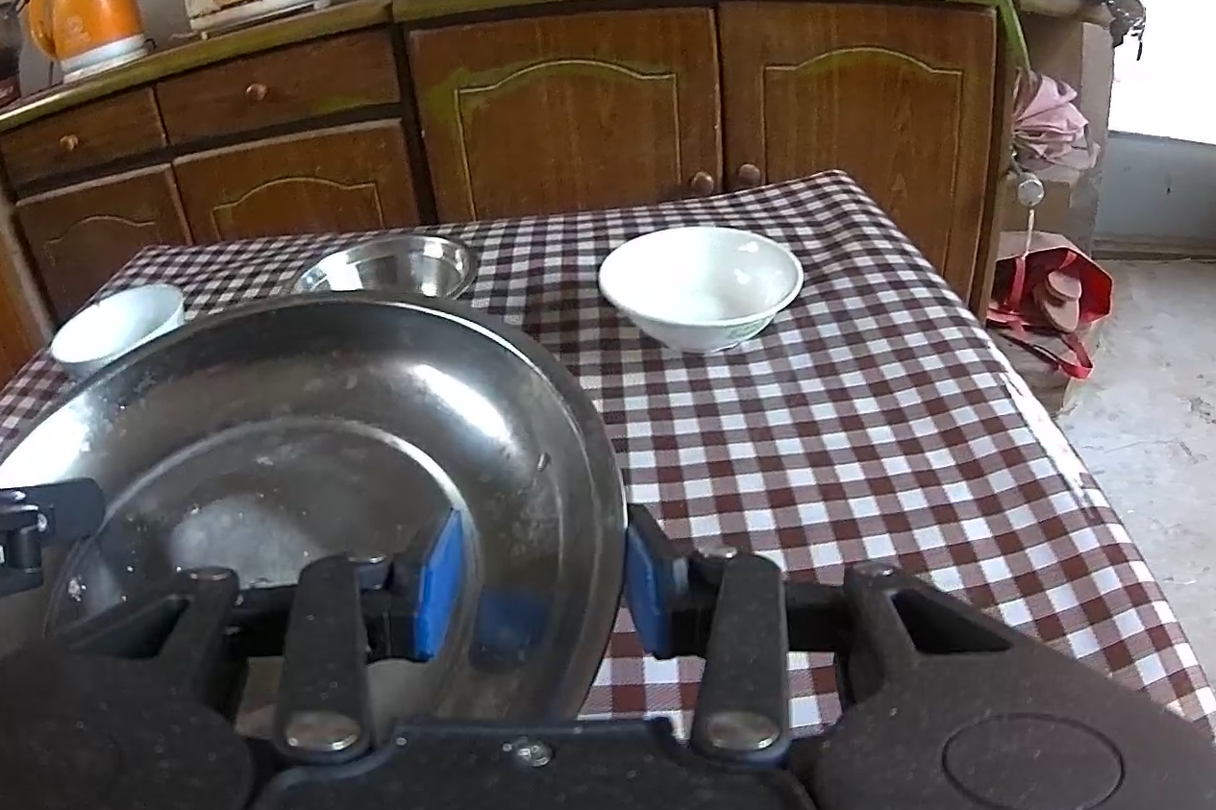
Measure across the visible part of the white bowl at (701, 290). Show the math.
True size ≈ 14.6 cm
Edge pixels: (599, 282), (796, 295)
Apparent size = √((796 − 599)² + (295 − 282)²) = 197 px
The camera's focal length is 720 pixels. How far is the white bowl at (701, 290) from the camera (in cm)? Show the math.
Depth = focal length × true size ÷ apparent size = 720 × 14.6 ÷ 197 = 53.4 cm
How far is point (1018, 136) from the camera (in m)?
0.870
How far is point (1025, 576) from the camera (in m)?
0.291
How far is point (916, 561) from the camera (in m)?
0.320
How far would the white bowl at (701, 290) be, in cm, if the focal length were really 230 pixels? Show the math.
Depth = focal length × true size ÷ apparent size = 230 × 14.6 ÷ 197 = 17.0 cm
